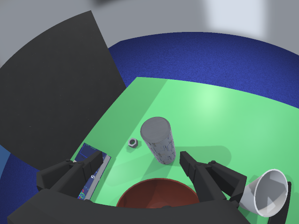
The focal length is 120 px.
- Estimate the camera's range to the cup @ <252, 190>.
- Roughly 108 mm.
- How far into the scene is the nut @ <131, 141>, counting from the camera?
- Roughly 341 mm.
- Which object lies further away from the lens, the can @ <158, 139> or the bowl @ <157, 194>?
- The bowl.
